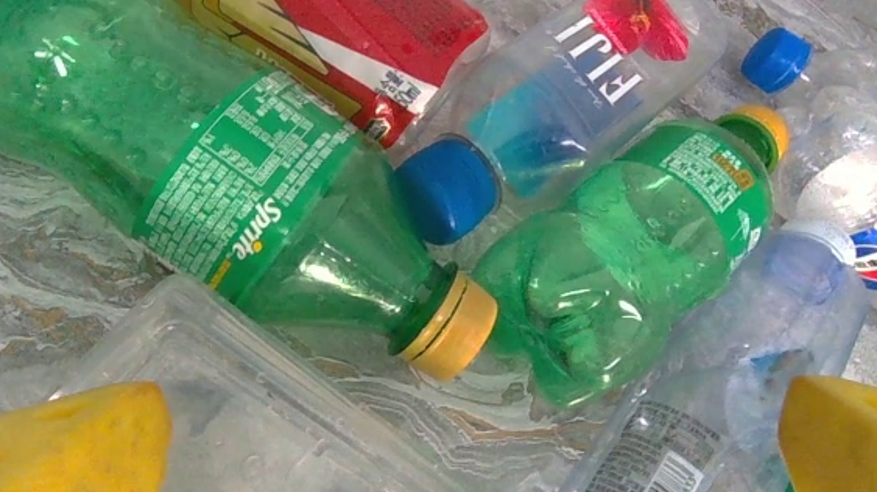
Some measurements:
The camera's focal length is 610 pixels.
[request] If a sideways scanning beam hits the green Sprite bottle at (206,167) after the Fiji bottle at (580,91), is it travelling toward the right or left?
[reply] Left
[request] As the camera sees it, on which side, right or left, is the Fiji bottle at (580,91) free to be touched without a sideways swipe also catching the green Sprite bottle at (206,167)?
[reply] Right
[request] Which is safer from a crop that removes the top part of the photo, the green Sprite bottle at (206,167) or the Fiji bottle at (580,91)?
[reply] The green Sprite bottle
